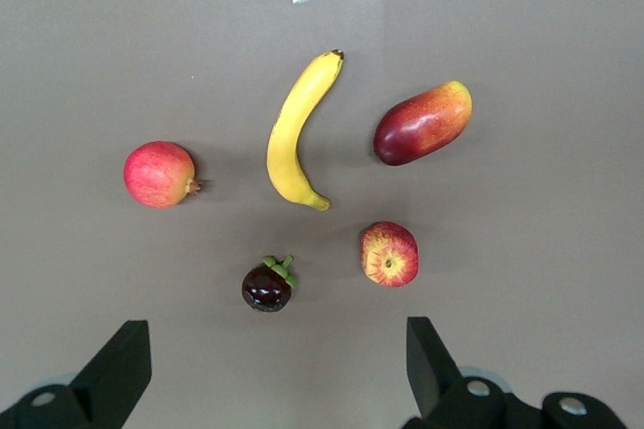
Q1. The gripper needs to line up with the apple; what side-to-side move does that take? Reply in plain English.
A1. To line the gripper up with the apple, it needs to move 0.102 m to the right.

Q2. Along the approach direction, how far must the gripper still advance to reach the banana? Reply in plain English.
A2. For the fingertips to be even with the banana, the arm must advance 0.335 m.

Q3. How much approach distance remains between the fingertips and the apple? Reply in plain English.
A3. The approach depth from the fingertips to the apple is about 0.327 m.

